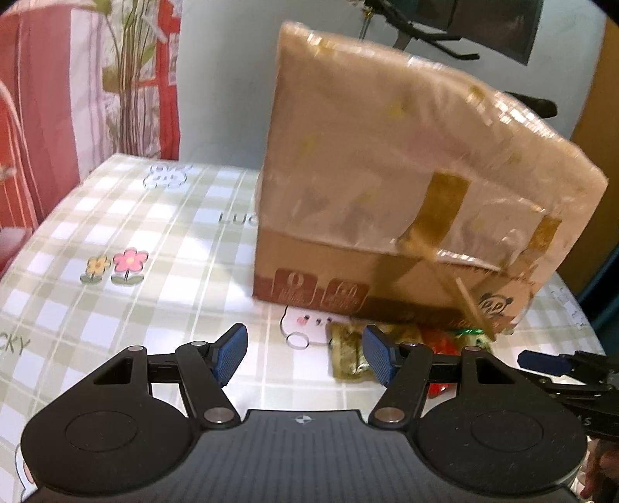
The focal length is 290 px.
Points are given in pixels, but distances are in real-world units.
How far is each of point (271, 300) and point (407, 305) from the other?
0.124 meters

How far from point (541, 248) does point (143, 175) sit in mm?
524

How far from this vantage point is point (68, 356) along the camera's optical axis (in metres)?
0.178

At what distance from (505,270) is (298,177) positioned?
0.629 ft

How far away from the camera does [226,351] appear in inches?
4.14

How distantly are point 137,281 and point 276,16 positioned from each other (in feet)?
4.036

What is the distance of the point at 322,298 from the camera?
25.0cm

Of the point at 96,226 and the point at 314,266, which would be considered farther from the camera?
the point at 96,226

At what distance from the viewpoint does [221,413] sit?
60mm

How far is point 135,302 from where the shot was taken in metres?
0.236

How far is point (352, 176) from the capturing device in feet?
0.555

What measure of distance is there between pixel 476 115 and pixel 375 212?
0.092m

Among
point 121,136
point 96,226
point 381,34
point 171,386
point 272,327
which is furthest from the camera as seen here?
point 381,34

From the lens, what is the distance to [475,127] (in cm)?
13.2

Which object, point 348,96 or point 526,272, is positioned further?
point 526,272

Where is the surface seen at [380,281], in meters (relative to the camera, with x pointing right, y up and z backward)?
(0.062, -0.016, -0.230)

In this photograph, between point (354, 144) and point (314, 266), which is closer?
point (354, 144)

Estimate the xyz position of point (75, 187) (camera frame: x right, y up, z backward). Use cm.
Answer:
(-37.6, 12.2, -35.2)

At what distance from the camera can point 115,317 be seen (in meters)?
0.219

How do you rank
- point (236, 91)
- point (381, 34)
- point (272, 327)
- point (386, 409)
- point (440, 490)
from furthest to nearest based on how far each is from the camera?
1. point (381, 34)
2. point (236, 91)
3. point (272, 327)
4. point (386, 409)
5. point (440, 490)

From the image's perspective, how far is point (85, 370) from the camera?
17.6 centimetres

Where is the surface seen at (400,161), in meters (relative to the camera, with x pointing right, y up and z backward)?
(0.058, 0.060, -0.158)

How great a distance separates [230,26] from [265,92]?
374mm
